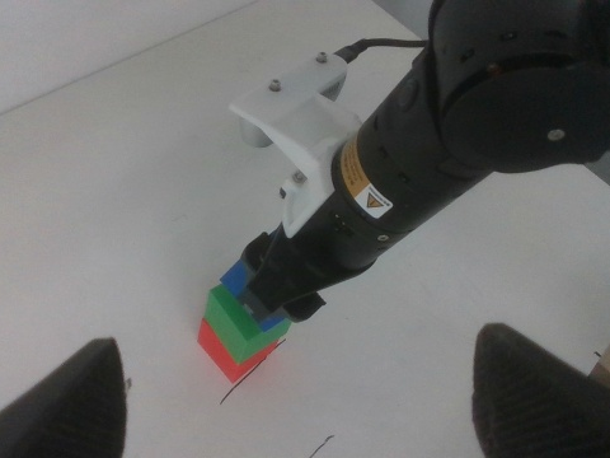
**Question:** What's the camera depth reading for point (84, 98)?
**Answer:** Somewhere near 65.1 cm.

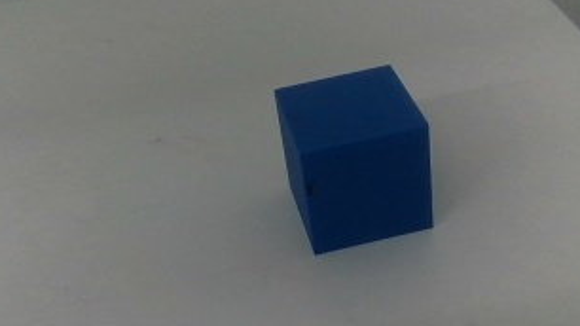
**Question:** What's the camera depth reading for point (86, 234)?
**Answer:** Somewhere near 37.9 cm.

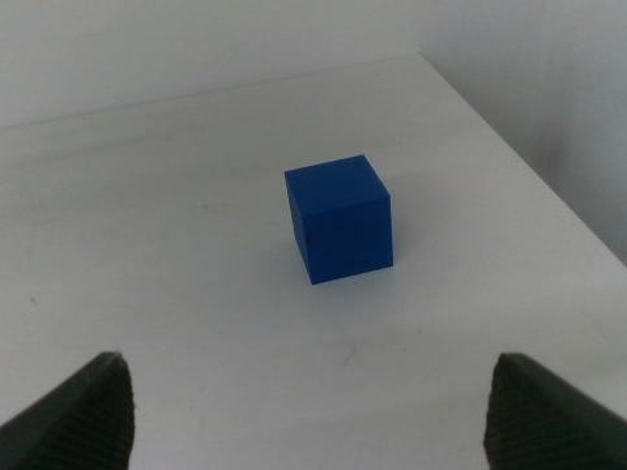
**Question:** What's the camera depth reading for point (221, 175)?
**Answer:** Somewhere near 47.3 cm.

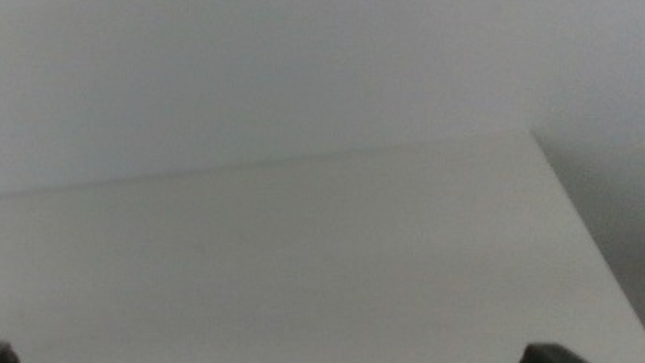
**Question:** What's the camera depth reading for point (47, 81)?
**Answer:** Somewhere near 61.8 cm.

